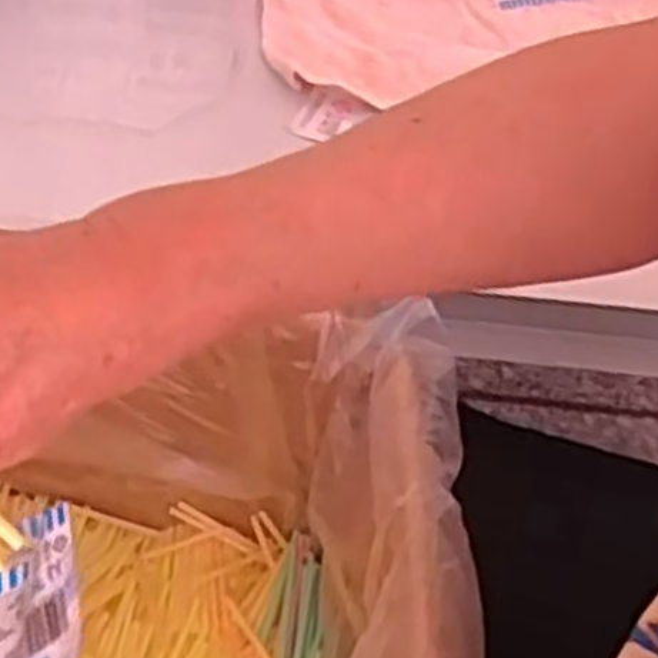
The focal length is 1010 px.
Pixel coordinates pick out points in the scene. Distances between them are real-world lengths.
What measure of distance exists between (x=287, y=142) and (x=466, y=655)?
272 millimetres

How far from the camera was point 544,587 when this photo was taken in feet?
1.99

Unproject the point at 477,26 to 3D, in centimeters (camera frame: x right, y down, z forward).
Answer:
(9.0, -18.5, 61.3)

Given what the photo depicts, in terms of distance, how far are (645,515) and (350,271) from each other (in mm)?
377

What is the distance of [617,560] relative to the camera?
609 mm

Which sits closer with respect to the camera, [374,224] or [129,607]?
[374,224]

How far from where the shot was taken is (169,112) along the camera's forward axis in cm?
52.2

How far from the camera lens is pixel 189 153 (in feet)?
1.72

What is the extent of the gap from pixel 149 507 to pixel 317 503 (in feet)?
0.48

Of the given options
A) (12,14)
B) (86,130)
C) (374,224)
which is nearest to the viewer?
(374,224)

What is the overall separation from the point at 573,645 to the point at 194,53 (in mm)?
387

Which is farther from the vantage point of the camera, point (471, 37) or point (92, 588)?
point (471, 37)

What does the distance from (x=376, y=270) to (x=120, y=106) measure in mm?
284

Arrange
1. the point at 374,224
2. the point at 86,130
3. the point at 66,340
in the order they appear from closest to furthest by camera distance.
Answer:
1. the point at 66,340
2. the point at 374,224
3. the point at 86,130

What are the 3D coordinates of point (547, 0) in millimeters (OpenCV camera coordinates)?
(138, -209, 643)

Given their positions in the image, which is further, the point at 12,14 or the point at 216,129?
the point at 12,14

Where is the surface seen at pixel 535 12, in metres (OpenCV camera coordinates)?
(0.128, -0.198, 0.629)

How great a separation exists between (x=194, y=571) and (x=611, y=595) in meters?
0.23

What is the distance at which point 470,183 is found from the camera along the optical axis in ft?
0.97

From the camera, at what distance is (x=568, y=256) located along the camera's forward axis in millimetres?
320

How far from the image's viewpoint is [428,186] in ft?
0.96

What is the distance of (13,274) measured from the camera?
0.826 ft

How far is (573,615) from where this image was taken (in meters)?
0.61
